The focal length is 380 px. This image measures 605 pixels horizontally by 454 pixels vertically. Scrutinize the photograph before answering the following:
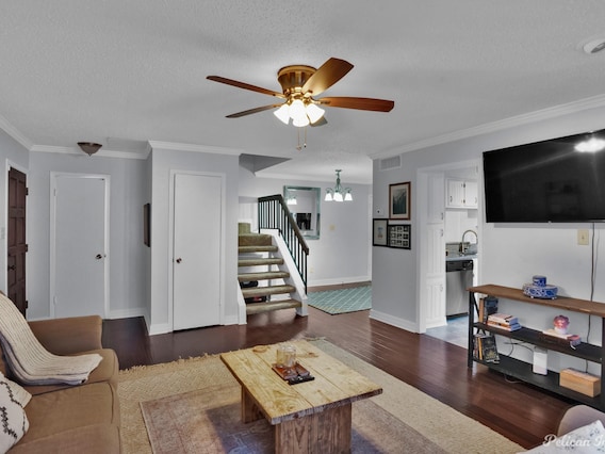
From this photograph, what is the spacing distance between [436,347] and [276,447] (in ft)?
8.66

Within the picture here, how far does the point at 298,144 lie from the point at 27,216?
11.8 ft

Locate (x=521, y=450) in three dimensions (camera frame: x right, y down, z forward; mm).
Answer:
(1294, 1318, 2204)

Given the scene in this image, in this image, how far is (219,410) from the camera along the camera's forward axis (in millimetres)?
2726

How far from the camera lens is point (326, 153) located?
5.36m

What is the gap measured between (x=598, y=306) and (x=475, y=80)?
1.92 meters

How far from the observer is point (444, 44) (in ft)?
6.83

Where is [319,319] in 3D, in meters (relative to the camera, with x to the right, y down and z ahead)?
(0.24, 1.32, 5.36)

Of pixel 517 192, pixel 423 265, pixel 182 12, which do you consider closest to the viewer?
pixel 182 12

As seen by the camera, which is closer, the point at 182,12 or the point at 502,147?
the point at 182,12

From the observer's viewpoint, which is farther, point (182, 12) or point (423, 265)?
point (423, 265)

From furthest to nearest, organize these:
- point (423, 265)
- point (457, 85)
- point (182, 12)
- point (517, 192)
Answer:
1. point (423, 265)
2. point (517, 192)
3. point (457, 85)
4. point (182, 12)

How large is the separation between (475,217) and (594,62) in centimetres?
436

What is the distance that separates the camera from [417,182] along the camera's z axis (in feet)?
15.2

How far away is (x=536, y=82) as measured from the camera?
2622mm

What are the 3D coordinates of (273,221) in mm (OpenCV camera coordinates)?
(-553, -112, 7124)

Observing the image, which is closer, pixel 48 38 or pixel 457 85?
pixel 48 38

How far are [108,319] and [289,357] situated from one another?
152 inches

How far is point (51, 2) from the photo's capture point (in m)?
1.72

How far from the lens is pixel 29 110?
3350 mm

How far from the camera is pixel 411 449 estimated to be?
89.1 inches

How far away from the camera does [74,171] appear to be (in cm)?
512

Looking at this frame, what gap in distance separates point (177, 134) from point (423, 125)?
8.67ft
